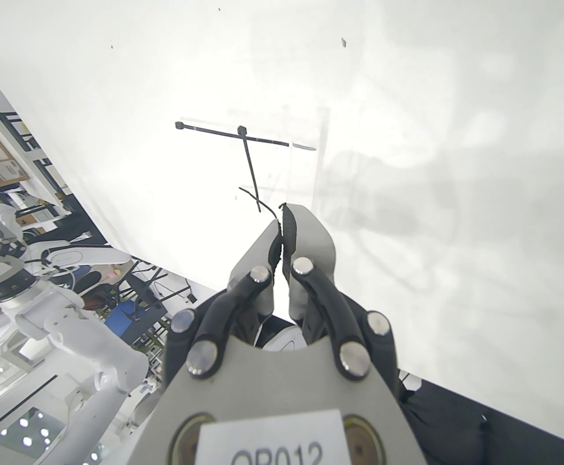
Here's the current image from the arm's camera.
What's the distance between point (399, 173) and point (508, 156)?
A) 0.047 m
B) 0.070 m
A) 0.047 m
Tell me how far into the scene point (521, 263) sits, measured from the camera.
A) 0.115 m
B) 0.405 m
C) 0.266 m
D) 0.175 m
A) 0.115 m
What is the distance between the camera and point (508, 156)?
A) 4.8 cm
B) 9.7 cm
B) 9.7 cm
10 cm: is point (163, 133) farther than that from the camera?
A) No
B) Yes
B) Yes
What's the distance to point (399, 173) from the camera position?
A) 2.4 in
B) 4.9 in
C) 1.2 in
B) 4.9 in
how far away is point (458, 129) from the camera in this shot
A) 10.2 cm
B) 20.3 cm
A) 10.2 cm
